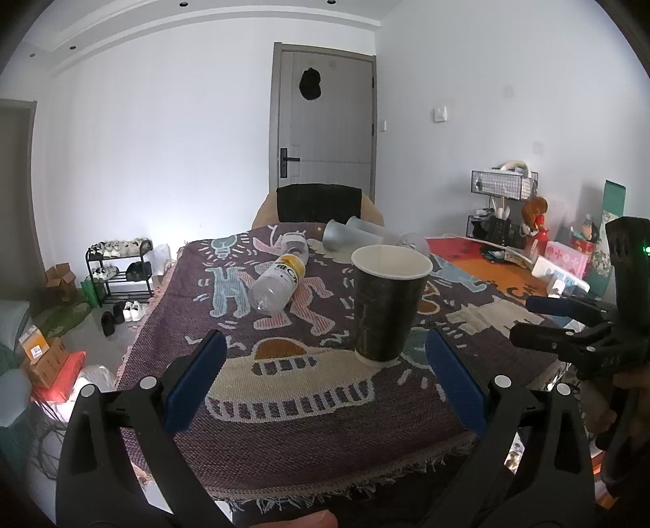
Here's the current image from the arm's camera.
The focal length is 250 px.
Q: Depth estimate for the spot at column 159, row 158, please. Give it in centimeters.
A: Somewhere near 152.4 centimeters.
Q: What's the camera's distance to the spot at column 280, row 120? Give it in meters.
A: Roughly 1.701 meters from the viewpoint.
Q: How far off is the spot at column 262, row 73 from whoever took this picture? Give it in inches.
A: Its depth is about 59.7 inches.
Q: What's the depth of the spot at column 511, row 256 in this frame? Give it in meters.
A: 0.674 meters from the camera.
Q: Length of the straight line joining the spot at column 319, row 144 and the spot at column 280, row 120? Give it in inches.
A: Around 14.5 inches, point to point.
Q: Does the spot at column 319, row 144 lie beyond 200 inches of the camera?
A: nope
